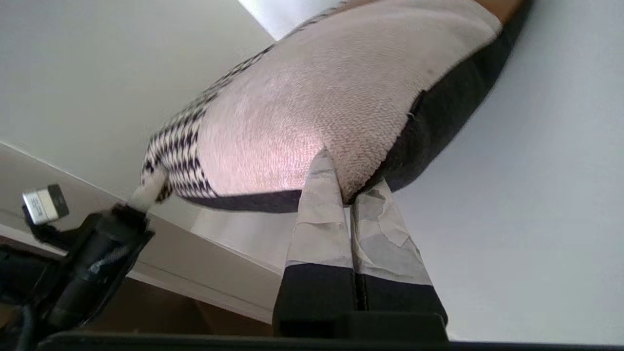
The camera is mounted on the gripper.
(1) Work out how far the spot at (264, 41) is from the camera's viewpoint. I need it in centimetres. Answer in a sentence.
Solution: The camera is separated from the spot at (264, 41) by 71 cm.
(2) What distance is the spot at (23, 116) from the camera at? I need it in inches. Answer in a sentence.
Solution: In camera coordinates, the spot at (23, 116) has a depth of 18 in.
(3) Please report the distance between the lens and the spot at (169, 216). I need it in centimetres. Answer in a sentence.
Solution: The estimated depth of the spot at (169, 216) from the camera is 63 cm.
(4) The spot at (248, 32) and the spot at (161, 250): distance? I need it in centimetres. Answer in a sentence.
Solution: A straight line from the spot at (248, 32) to the spot at (161, 250) would be 50 cm long.
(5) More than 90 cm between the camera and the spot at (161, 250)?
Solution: No
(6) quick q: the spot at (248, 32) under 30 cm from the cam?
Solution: No
